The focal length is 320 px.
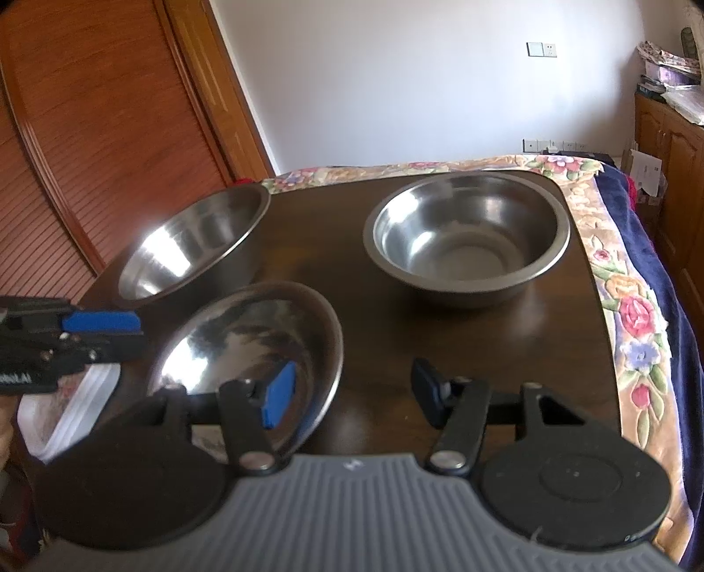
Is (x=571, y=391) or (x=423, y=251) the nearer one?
(x=571, y=391)

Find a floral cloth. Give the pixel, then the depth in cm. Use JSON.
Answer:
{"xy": [634, 317], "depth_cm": 45.8}

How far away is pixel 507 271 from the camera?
0.18 metres

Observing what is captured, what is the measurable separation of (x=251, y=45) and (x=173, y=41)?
993 millimetres

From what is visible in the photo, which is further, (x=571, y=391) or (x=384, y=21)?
(x=384, y=21)

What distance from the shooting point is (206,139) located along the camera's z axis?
3.605 ft

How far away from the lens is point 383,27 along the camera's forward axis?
134.4 cm

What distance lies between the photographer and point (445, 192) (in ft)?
0.70

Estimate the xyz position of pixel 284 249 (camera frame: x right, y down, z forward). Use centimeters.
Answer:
(-6.4, -3.6, 27.9)

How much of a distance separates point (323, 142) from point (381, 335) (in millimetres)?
2100

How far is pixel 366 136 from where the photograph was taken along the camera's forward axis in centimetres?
188.5

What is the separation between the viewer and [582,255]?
0.18 metres

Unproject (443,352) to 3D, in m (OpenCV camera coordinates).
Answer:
(0.045, 0.033, 0.163)

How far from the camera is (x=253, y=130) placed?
1988mm

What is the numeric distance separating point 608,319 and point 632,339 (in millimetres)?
69

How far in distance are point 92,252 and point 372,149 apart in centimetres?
170.3

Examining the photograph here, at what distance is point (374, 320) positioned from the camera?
0.19 meters

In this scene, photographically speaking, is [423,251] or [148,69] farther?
[148,69]
